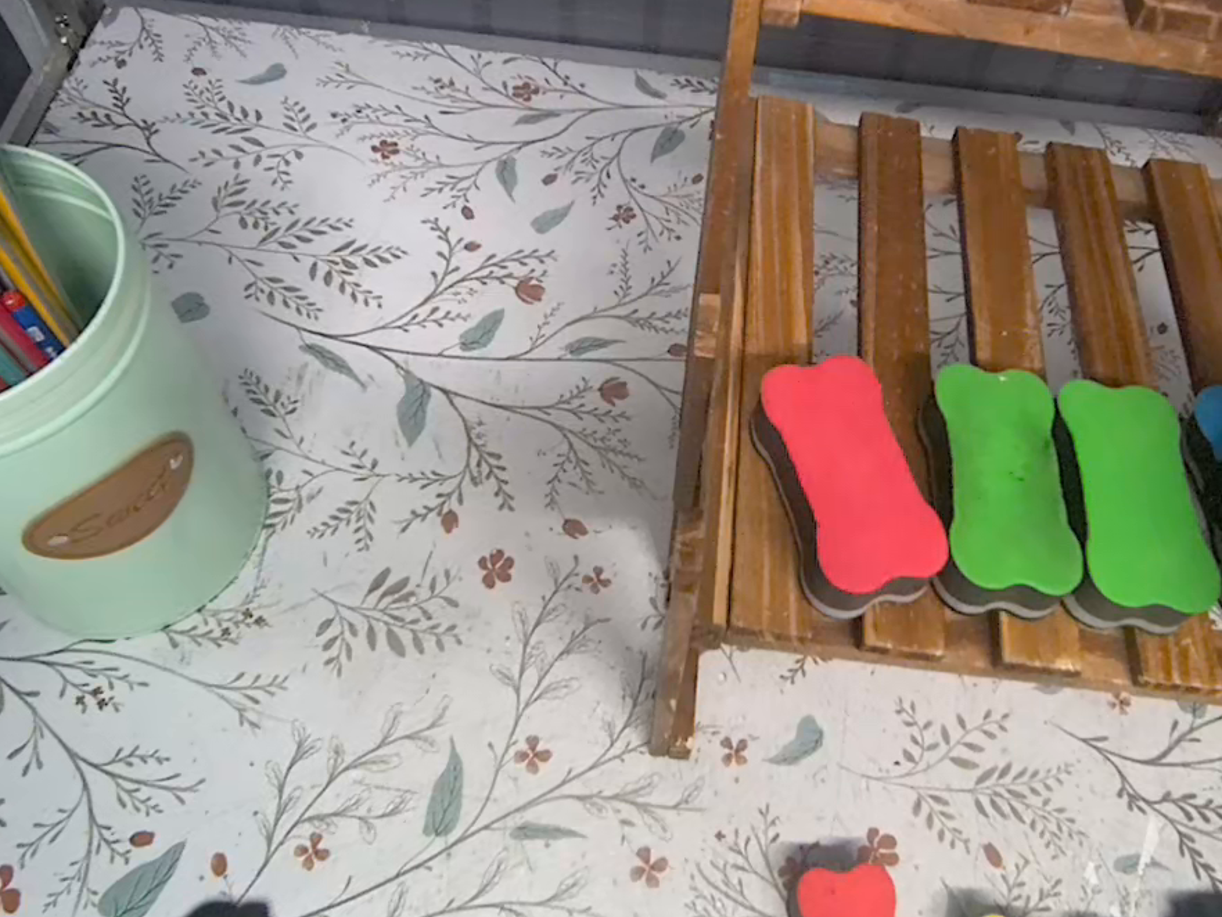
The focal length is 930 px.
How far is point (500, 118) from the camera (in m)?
0.562
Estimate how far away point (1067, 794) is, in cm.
39.6
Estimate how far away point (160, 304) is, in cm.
32.0
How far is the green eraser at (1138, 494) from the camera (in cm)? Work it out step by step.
Physical size ≈ 7.1 cm
Edge pixels: (1133, 386), (1145, 627)
Size in pixels = √((1145 - 1133)² + (627 - 386)²) = 241 px
Depth = focal length × physical size / size in pixels = 930 × 7.1 / 241 = 27.4 cm
